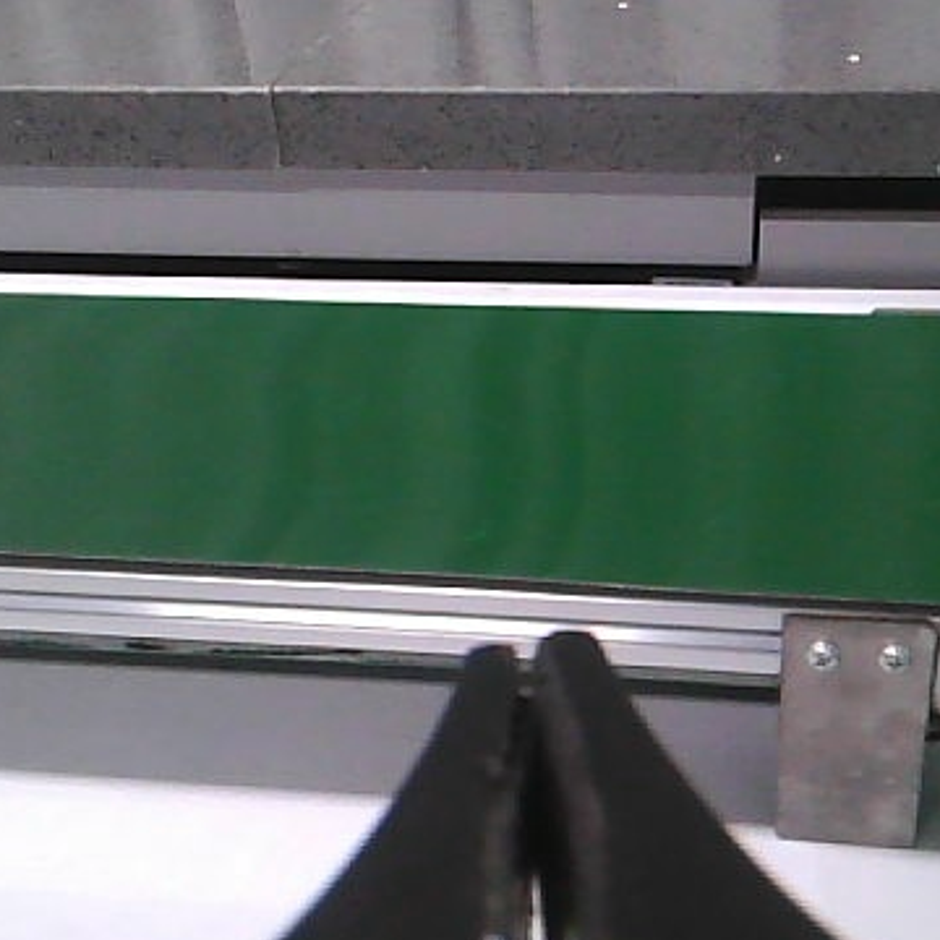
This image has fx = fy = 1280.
How far sideways must you move the gripper to be aligned with the metal bracket @ (855, 669)? Reply in plain English.
Answer:
Just about 7 centimeters right.
